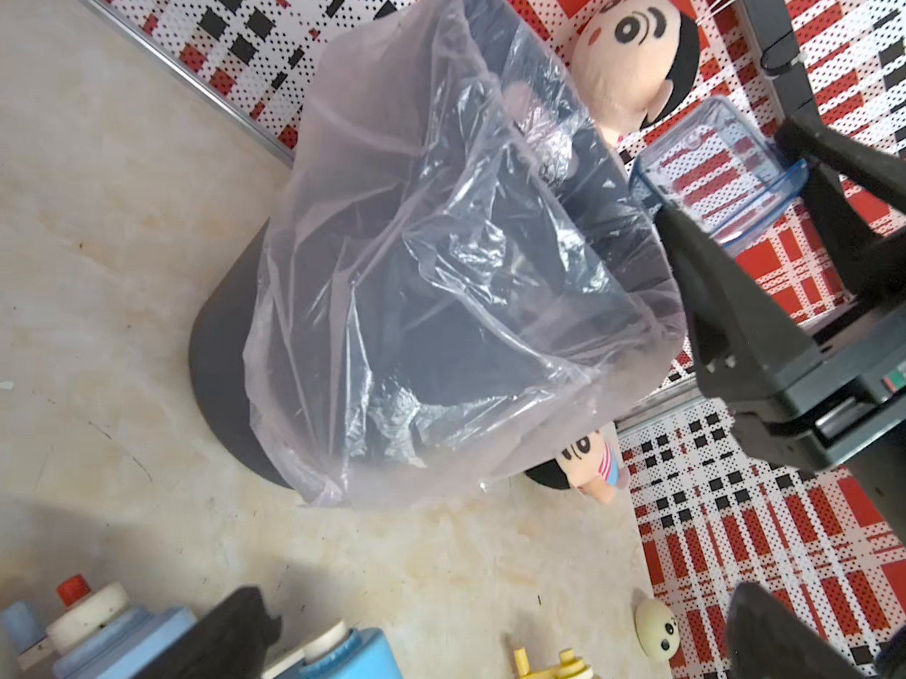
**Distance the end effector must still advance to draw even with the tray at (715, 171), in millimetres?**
It's 148 millimetres.

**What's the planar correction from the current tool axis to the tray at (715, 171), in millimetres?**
To line the gripper up with the tray at (715, 171) in its own frame, it should move 93 millimetres to the right and 57 millimetres up.

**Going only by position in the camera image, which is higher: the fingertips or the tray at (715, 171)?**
In the camera image, the tray at (715, 171) appears higher than the fingertips.

